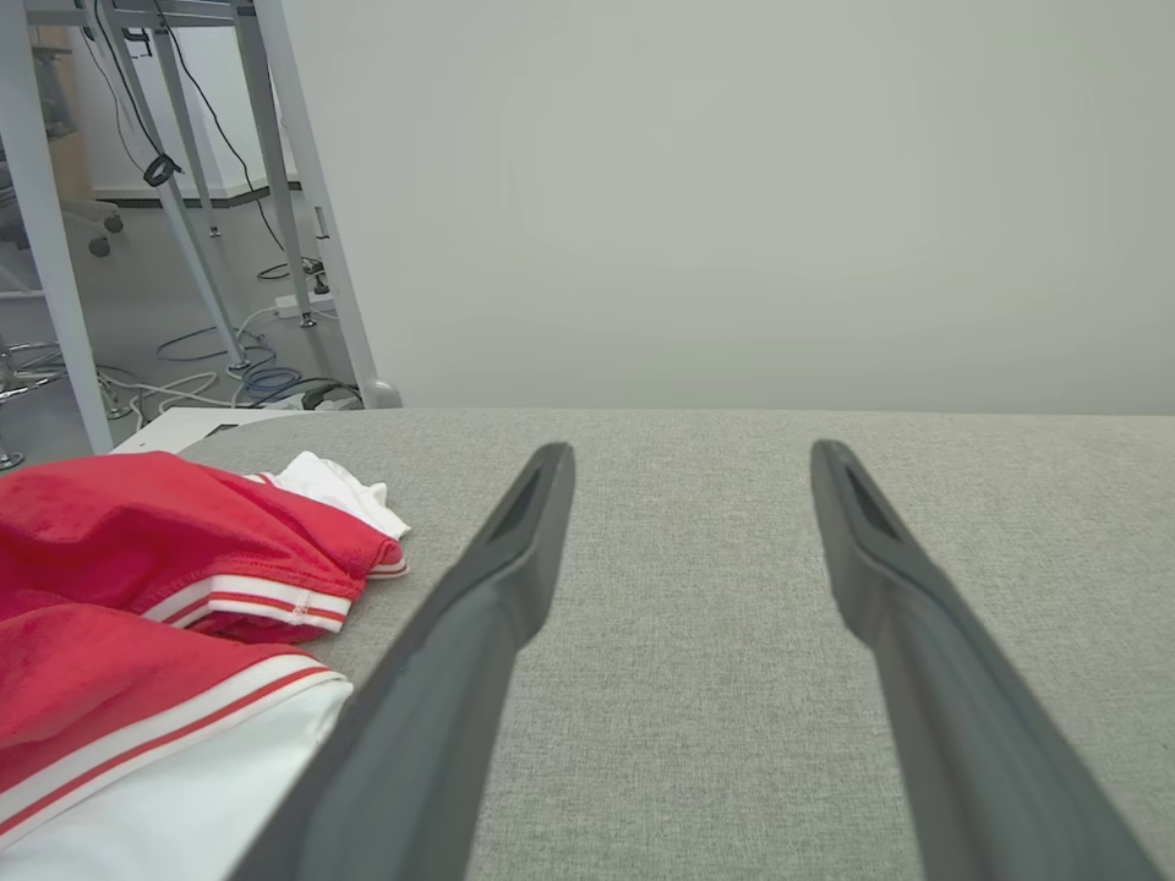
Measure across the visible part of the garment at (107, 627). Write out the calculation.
Actual size: about 11.8 cm
Edges: (27, 468), (172, 754)
Apparent size = sqrt((172 - 27)^2 + (754 - 468)^2) = 321 px
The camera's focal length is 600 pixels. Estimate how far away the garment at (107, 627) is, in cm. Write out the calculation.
Depth = focal length * actual size / apparent size = 600 * 11.8 / 321 = 22.1 cm
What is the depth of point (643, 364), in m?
0.71
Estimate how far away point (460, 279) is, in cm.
67.1
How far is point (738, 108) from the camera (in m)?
0.55
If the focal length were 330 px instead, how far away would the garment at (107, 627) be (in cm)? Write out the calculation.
Depth = focal length * actual size / apparent size = 330 * 11.8 / 321 = 12.1 cm
